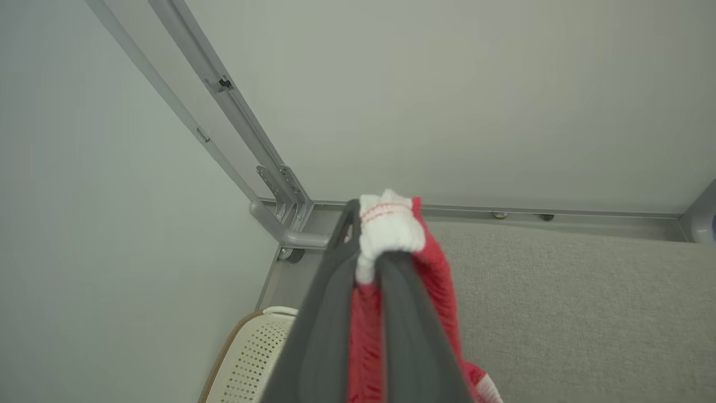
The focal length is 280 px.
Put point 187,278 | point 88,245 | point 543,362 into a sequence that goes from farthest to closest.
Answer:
point 187,278, point 88,245, point 543,362

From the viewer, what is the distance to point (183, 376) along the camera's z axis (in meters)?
0.473

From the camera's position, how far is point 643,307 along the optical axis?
23.6 cm

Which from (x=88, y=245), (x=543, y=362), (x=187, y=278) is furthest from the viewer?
(x=187, y=278)

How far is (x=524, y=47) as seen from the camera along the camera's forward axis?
36.1cm

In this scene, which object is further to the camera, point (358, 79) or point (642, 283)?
point (358, 79)

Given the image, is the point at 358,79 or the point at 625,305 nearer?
the point at 625,305

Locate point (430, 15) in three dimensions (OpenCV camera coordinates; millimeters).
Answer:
(94, -229, 348)

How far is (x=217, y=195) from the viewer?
1.815 ft

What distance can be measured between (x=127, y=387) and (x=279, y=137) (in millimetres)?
500

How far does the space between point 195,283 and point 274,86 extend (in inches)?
15.47

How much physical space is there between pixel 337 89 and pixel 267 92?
5.46 inches

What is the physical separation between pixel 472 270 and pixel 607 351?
0.129m

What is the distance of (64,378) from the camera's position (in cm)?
31.7

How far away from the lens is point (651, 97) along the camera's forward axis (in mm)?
381

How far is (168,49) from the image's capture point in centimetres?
43.5

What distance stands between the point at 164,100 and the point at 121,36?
0.342 feet

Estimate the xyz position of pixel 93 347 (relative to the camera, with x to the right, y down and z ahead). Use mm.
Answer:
(-362, 212, 350)

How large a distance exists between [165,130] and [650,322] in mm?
667

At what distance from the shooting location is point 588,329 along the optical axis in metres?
0.238

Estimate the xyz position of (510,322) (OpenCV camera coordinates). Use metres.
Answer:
(0.148, 0.126, 0.260)

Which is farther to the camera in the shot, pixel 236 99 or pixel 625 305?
pixel 236 99

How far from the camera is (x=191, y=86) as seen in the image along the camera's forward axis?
0.492 m
